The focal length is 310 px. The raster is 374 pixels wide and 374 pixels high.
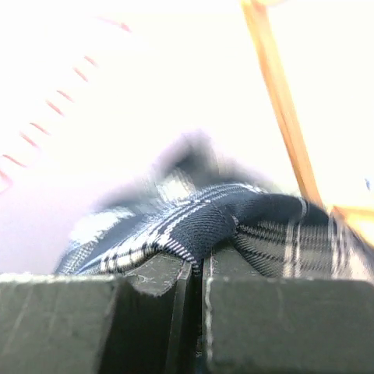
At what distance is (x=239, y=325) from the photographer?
0.101 ft

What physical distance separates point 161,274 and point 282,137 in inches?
22.18

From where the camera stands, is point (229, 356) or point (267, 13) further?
point (267, 13)

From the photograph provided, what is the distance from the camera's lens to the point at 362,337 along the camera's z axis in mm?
29

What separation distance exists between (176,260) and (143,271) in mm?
12

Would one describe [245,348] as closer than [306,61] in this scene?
Yes

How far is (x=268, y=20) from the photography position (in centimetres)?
47.0

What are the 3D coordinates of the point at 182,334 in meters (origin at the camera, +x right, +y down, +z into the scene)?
(-0.001, 0.030, 0.063)

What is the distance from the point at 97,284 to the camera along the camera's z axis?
0.035m

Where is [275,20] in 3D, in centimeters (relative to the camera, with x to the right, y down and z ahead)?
(14.5, -27.4, 48.7)

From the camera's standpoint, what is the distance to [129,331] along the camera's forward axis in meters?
0.039

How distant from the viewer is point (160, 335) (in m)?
0.055

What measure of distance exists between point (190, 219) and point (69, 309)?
78 millimetres

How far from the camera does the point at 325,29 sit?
19.38 inches

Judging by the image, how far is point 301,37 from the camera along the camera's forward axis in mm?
501

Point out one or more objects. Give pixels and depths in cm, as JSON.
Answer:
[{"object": "skirt", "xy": [209, 222], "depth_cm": 11.2}]

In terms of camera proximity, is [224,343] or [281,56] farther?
[281,56]

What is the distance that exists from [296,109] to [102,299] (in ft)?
1.966
